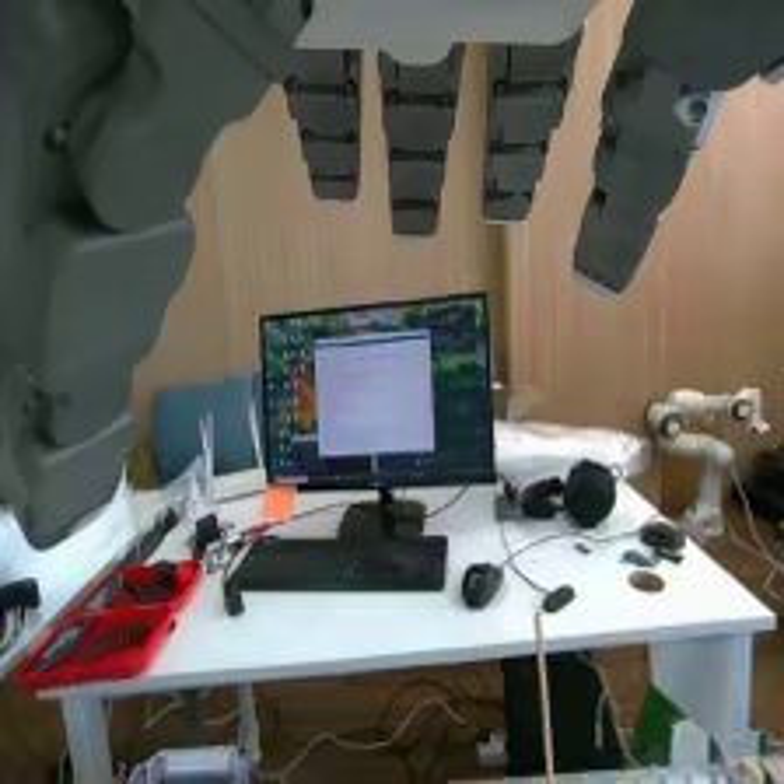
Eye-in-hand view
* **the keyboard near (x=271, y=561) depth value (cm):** 102.8
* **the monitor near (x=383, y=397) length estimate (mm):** 539
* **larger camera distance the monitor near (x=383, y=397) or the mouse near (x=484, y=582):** monitor
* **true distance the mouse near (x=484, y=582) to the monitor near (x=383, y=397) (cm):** 40.4
